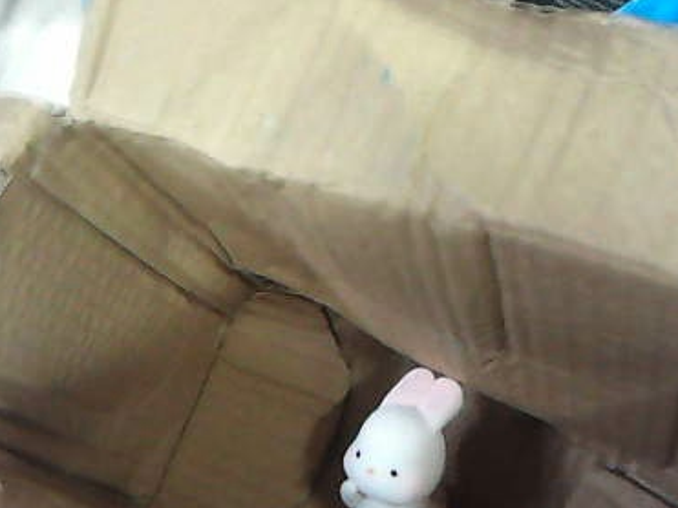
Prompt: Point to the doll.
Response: column 401, row 488

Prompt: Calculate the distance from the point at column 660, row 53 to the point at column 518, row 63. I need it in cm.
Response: 2.9

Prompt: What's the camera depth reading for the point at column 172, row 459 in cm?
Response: 29.8

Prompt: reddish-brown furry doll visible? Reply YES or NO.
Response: NO.

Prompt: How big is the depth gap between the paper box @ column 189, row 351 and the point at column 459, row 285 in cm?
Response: 10.1

